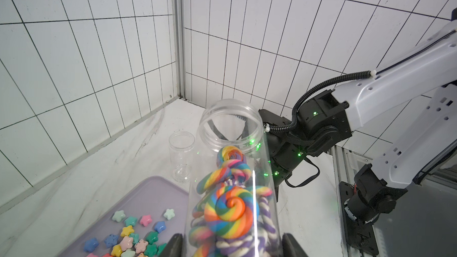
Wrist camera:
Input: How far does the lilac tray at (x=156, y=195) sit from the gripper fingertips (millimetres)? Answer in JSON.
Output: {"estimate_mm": 381}
